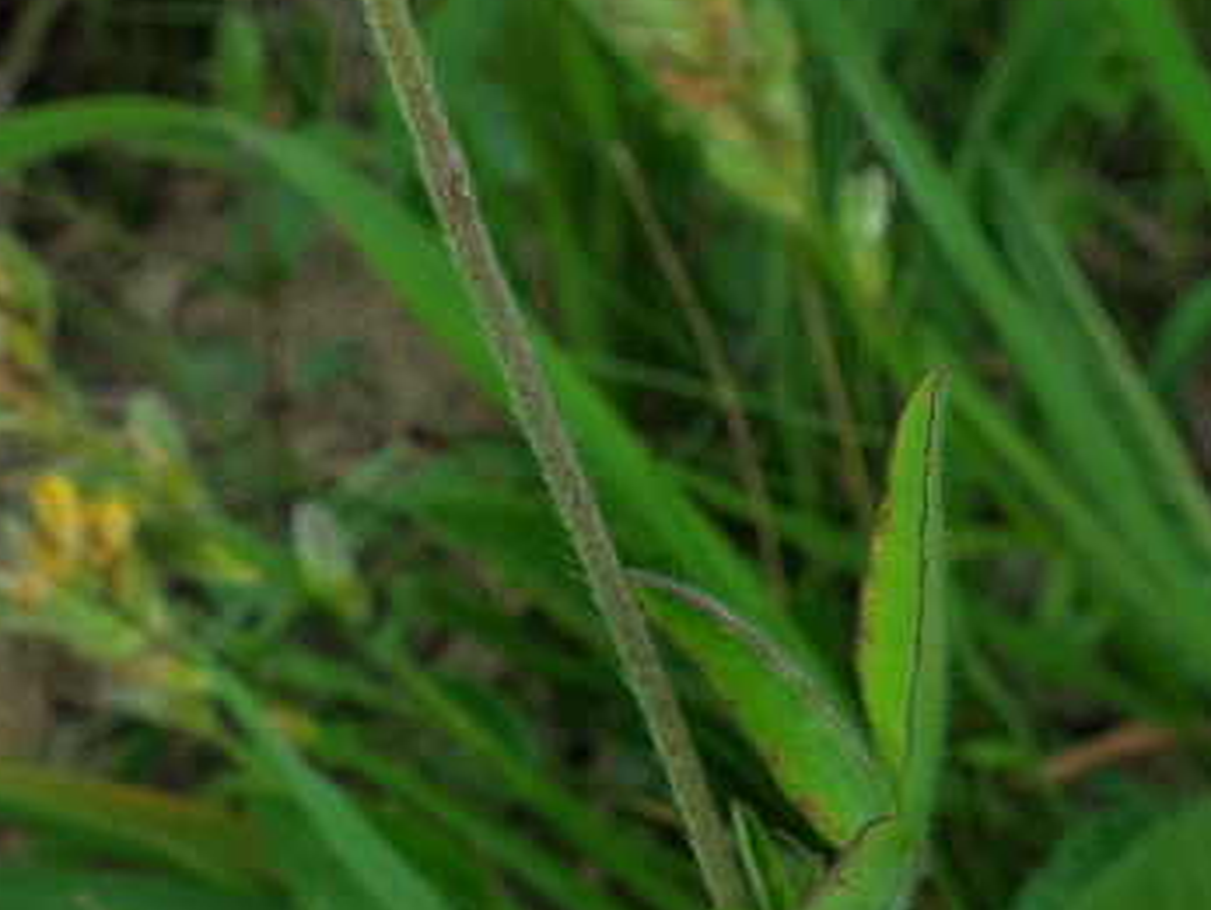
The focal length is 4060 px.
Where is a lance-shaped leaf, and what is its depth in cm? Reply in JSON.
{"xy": [911, 610], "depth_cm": 29.4}
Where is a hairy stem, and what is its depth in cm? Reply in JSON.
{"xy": [603, 575], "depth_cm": 29.3}
